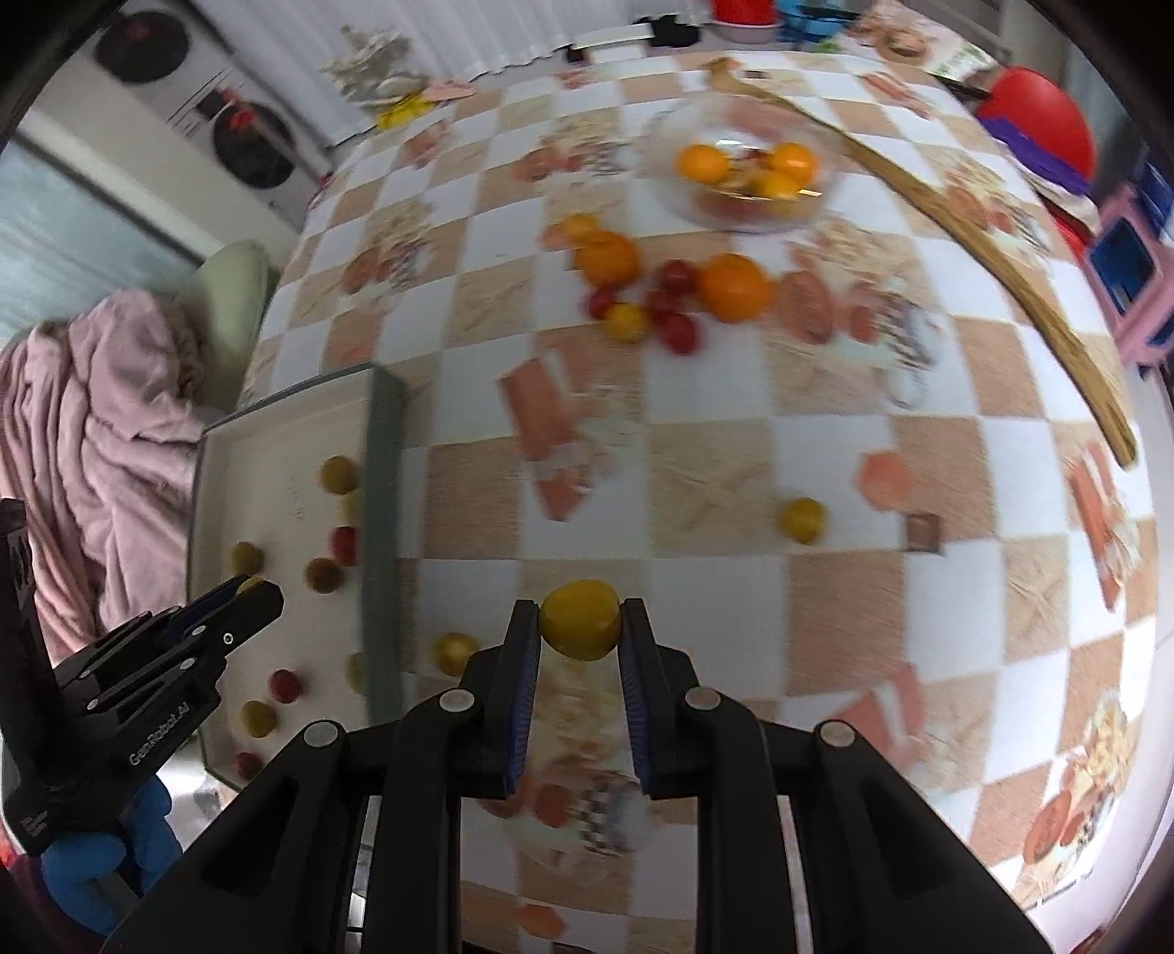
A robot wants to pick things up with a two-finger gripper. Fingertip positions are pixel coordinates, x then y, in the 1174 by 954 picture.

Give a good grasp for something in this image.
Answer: [[773, 489], [828, 559]]

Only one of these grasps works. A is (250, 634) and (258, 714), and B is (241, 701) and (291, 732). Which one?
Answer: B

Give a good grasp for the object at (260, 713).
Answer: [[254, 693], [275, 742]]

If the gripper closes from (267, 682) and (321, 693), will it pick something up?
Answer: Yes

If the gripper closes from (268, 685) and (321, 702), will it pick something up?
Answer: Yes

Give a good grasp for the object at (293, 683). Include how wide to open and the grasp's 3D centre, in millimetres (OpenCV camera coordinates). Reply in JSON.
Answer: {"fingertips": [[286, 653], [299, 717]], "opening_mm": 44, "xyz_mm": [-189, 123, 241]}

